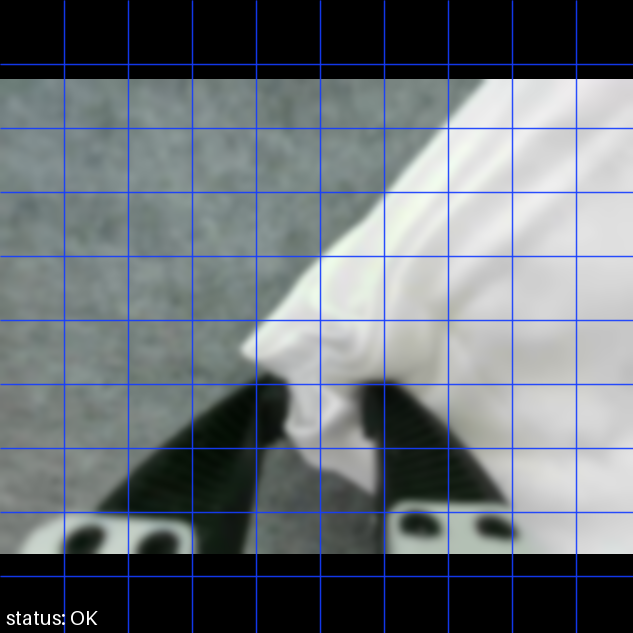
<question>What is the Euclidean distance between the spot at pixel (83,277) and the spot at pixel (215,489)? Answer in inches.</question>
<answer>2.3</answer>
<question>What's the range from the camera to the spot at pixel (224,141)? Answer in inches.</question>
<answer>3.8</answer>
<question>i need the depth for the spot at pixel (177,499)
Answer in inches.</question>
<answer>3.4</answer>
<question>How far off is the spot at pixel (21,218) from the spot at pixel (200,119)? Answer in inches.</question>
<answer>1.8</answer>
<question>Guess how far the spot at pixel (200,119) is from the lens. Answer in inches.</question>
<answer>3.7</answer>
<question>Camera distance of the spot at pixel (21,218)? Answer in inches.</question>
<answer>4.0</answer>
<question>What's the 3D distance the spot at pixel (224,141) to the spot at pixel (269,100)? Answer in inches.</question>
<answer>0.5</answer>
